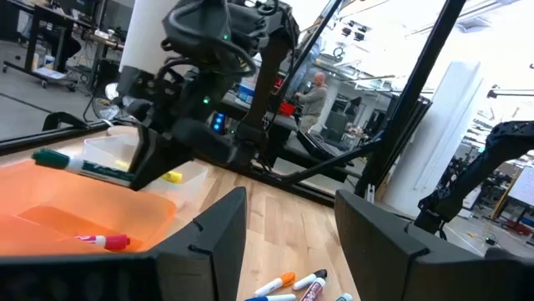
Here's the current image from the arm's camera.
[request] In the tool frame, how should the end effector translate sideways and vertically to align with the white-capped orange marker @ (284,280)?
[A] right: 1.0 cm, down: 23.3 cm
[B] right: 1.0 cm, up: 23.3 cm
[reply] A
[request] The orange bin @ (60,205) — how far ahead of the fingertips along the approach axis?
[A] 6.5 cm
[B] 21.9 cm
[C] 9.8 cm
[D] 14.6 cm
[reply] B
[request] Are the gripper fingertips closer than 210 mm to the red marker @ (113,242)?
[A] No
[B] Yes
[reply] A
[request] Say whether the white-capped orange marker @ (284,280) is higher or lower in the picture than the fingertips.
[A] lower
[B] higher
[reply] A
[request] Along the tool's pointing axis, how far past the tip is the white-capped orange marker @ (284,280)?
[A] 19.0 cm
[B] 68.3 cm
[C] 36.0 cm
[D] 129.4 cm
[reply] A
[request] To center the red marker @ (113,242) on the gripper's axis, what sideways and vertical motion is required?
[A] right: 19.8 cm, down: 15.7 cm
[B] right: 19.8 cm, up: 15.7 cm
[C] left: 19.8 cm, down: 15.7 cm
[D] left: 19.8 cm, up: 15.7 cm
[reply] C
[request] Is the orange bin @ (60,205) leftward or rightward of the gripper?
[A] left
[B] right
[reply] A
